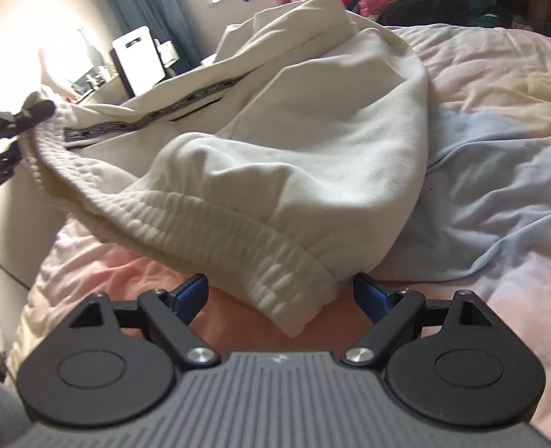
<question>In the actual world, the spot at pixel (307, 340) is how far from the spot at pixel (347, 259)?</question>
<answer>0.072 metres.</answer>
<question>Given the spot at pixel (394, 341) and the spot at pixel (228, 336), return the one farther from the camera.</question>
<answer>The spot at pixel (228, 336).</answer>
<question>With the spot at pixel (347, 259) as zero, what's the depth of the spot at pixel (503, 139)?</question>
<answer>0.078 metres.</answer>
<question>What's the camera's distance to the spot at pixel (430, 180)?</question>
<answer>0.198 metres.</answer>
